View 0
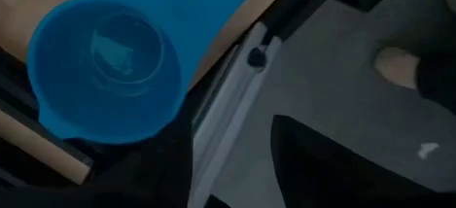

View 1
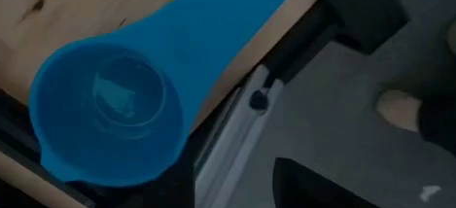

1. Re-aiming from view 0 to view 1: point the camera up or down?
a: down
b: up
b
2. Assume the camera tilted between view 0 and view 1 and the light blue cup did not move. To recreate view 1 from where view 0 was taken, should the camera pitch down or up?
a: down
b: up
b
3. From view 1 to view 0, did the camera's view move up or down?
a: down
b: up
a
